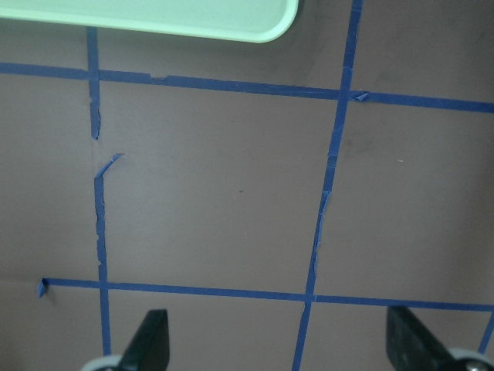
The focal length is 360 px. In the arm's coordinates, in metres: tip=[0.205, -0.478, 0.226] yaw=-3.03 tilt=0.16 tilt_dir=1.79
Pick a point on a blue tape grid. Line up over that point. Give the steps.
Blue tape grid: pixel (95, 75)
Spot straight below the gripper: (256, 183)
Error right in the image ≈ -0.153 m
Error up in the image ≈ 0.115 m
Image right, in the arm's axes = (cos(yaw), sin(yaw)) = (cos(-3.03), sin(-3.03)) = (-0.994, -0.111)
Image up, in the arm's axes = (-sin(yaw), cos(yaw)) = (0.111, -0.994)
Move = error right * image right + error up * image up = -0.153 * (-0.994, -0.111) + 0.115 * (0.111, -0.994) = (0.165, -0.097) m
Target = tip + move = (0.205, -0.478) + (0.165, -0.097) = (0.370, -0.575) m
Length of the move = sqrt(0.165^2 + (-0.097)^2) = 0.191 m
Lined up before moving (within 0.02 m)? 0.191 >= 0.02, so no
